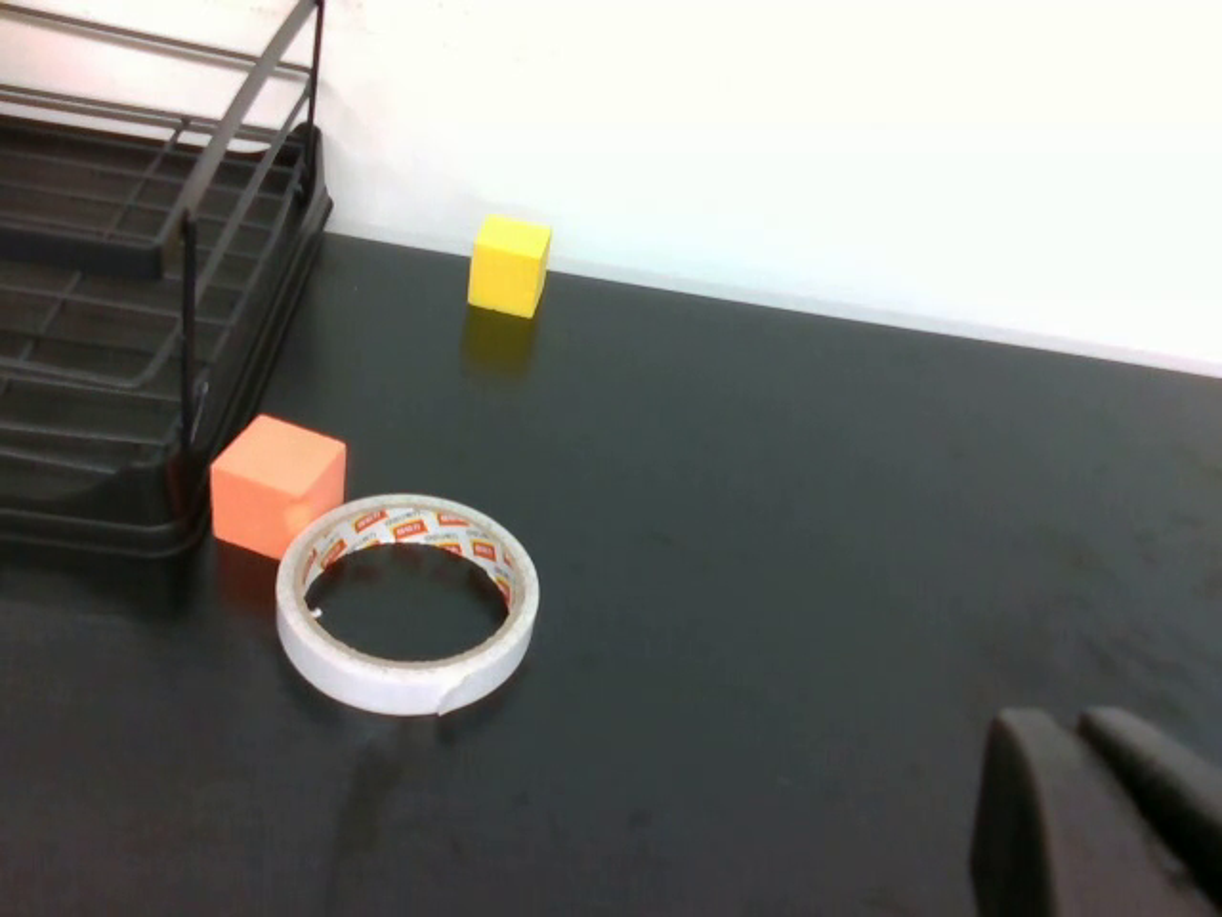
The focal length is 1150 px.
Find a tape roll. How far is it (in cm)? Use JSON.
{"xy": [384, 686], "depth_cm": 39.7}
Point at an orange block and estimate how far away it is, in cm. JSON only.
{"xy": [277, 476], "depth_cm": 43.3}
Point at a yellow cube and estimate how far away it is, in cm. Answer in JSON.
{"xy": [510, 247], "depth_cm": 60.3}
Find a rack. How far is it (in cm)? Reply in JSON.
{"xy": [159, 253], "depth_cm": 35.5}
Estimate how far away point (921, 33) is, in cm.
60.0
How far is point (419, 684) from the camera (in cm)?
39.8
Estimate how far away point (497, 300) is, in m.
0.616
